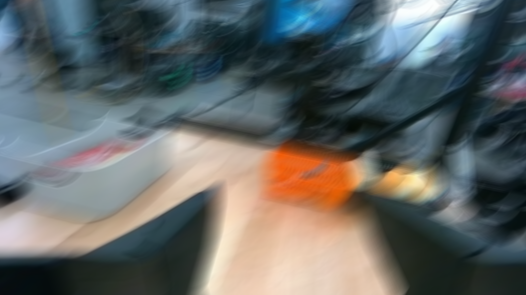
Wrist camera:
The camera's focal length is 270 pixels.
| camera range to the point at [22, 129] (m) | 2.463 |
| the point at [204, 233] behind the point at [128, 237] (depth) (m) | 0.025 |
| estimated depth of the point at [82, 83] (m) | 4.158 |
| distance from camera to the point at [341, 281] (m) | 0.317 |
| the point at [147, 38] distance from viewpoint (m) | 4.204 |
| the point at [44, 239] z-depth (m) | 0.309 |
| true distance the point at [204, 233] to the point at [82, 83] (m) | 5.094 |
